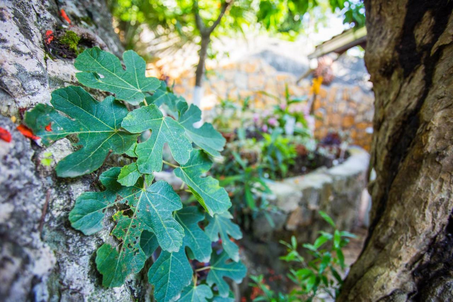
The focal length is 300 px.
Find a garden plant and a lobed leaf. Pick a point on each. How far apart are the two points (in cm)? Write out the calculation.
Garden plant: at (135, 181), depth ≈ 55.8 cm
Lobed leaf: at (129, 224), depth ≈ 57.0 cm
Offset across the image ≈ 8.4 cm
Depth offset = 57.0 - 55.8 = 1.2 cm
Straight-line distance = √(offset across the image² + depth offset²) = √(8.4² + 1.2²) = 8.5 cm
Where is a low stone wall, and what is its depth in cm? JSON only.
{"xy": [305, 209], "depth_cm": 187.2}
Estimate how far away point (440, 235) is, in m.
0.68
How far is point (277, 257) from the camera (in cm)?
173.8
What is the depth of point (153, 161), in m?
0.57
